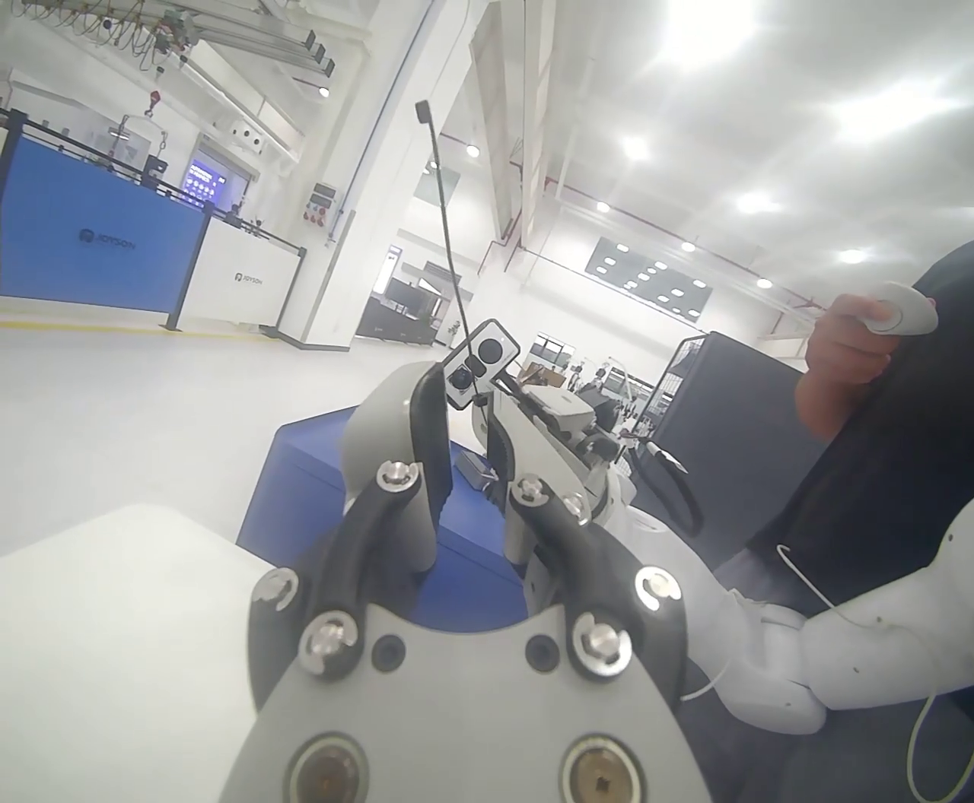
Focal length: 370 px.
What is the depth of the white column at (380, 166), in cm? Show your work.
Real size: about 102.8 cm
Endpoints: (332, 149), (418, 180)
Size in the image = sqrt((418 - 332)^2 + (180 - 149)^2) = 91 px
Distance from the camera = focal length * real size / size in the image = 370 * 102.8 / 91 = 418.0 cm
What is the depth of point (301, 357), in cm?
396.9
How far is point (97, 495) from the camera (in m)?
1.233
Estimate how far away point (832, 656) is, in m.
0.304
